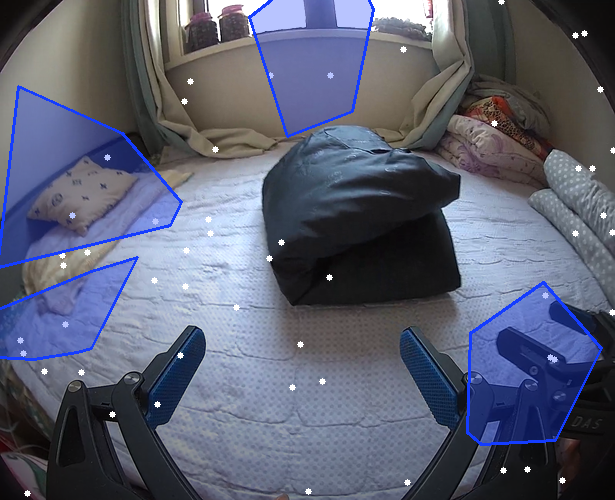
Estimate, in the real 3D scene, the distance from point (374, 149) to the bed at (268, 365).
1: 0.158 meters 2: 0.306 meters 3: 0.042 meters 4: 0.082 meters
2
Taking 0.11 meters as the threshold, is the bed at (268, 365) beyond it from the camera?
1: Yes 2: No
1
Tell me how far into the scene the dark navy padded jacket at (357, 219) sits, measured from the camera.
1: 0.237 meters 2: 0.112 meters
1
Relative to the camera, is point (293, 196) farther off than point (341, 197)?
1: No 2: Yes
2
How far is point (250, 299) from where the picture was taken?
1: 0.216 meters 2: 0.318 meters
2
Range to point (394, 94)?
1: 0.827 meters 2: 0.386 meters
1
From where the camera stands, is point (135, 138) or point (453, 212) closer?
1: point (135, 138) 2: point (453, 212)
2
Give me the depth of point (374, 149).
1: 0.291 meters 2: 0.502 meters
1
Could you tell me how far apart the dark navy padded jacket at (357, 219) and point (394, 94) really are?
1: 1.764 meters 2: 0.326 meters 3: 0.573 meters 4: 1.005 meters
4
